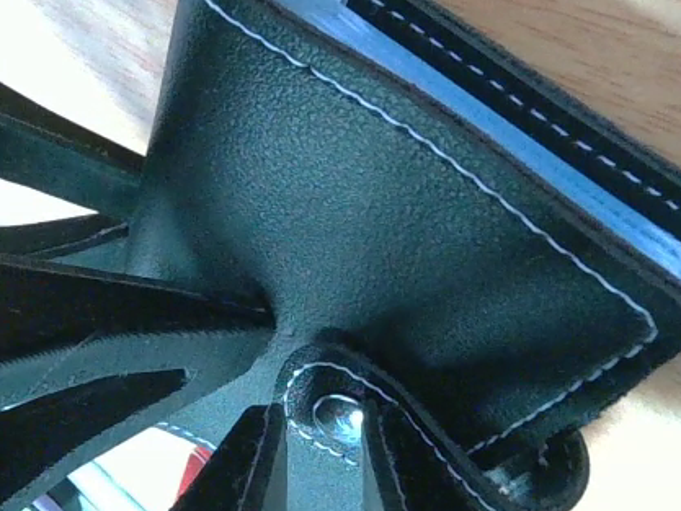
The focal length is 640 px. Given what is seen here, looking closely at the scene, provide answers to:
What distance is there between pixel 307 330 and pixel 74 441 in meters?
0.04

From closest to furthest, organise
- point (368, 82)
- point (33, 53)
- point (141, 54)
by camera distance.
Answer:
point (368, 82) → point (141, 54) → point (33, 53)

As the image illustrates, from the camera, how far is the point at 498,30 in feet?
0.24

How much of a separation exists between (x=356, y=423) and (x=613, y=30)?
0.06m

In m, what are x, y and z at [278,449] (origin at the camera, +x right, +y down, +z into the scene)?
(-0.008, 0.025, 0.084)

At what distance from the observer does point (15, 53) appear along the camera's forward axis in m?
0.15

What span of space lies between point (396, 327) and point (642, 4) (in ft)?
0.15

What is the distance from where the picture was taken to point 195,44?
3.05 inches

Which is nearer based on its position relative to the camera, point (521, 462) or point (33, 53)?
point (521, 462)

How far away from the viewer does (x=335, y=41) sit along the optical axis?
0.07 metres

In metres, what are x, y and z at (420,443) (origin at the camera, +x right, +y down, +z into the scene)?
(0.010, 0.023, 0.080)

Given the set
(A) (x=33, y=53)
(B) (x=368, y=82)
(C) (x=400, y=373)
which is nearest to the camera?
(B) (x=368, y=82)

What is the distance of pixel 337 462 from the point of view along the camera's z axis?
0.11m

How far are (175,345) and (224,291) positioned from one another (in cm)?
1.6

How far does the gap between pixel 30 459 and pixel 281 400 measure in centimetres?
3.7

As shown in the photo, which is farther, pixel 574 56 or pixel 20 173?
pixel 20 173

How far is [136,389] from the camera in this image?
0.10m

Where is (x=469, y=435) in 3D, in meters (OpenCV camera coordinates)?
(0.017, 0.023, 0.086)

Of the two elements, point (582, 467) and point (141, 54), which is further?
point (141, 54)

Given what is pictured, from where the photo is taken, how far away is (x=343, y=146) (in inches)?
2.94

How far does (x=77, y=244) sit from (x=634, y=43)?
0.10 meters

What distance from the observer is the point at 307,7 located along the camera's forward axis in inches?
3.10

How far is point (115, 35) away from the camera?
119 millimetres
